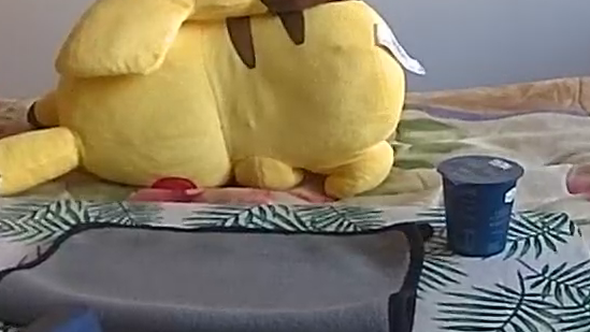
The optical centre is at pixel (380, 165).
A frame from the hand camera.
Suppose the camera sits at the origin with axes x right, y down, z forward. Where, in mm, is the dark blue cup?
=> 86, 49, 614
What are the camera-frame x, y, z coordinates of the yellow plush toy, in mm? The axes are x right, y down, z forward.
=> -117, -42, 831
